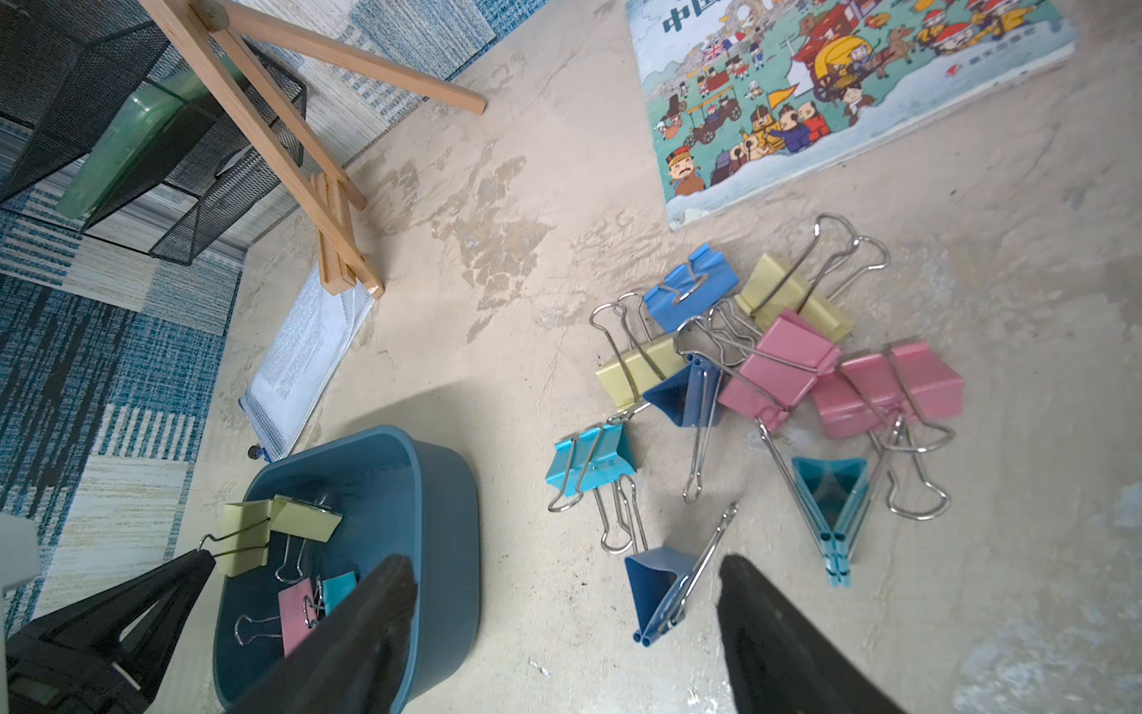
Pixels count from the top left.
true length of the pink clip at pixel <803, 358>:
50 mm.
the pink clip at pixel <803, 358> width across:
33 mm.
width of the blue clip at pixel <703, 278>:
33 mm.
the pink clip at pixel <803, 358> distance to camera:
191 mm.
